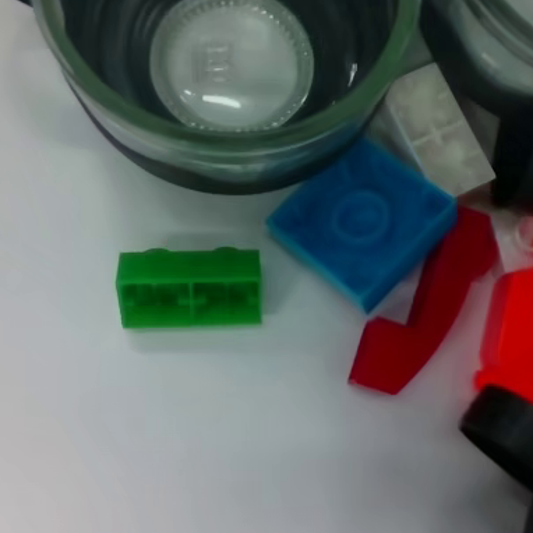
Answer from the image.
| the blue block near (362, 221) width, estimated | 0.032m |
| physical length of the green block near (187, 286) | 0.031m |
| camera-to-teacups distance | 0.214m |
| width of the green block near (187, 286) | 0.017m |
